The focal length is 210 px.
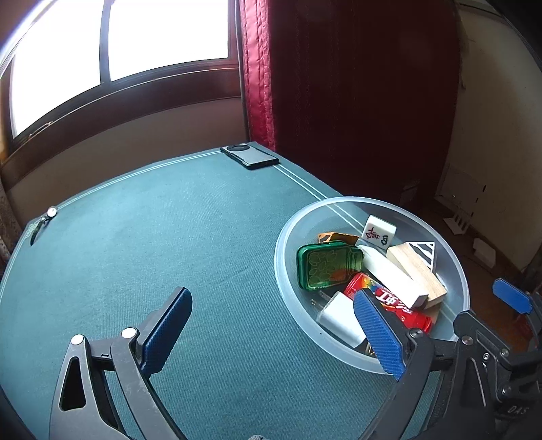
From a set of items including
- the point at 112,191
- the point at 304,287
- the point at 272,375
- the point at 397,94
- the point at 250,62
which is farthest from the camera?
the point at 397,94

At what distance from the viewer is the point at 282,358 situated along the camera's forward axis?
14.9cm

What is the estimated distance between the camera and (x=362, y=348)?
0.469 ft

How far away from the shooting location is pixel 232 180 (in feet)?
1.222

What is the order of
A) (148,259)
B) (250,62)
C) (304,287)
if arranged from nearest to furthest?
(304,287) → (148,259) → (250,62)

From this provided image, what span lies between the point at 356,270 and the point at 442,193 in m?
2.025

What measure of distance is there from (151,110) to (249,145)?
34.5 centimetres

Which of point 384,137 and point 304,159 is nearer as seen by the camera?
point 304,159

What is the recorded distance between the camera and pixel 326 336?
130mm

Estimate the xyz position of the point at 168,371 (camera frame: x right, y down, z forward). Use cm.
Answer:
(-8.7, 11.9, 13.0)

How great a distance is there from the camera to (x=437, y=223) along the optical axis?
1.355 m

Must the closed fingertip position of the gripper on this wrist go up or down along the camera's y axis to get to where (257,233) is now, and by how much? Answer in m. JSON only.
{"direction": "up", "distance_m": 0.031}

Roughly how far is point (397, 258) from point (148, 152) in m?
0.704

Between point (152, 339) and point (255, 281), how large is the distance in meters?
0.147

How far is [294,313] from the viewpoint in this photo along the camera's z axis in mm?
146

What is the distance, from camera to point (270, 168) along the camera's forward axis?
41.7 centimetres

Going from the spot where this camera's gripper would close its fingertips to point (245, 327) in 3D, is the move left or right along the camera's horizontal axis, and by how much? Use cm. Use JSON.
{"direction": "left", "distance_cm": 2.3}

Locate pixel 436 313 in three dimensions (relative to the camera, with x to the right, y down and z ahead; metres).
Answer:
(0.169, 0.086, 0.152)

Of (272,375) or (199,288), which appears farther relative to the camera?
(199,288)

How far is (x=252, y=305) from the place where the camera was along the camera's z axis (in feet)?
0.613

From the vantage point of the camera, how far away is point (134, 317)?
163mm

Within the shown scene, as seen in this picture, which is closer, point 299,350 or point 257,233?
point 299,350

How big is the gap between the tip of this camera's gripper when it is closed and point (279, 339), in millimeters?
67

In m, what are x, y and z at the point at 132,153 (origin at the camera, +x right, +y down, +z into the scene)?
(-0.445, -0.247, 0.531)

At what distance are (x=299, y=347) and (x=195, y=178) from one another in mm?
345

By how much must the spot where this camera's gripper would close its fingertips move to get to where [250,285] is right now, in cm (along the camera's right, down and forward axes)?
(-2.1, 2.1, 7.5)

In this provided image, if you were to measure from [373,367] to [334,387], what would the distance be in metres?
0.041
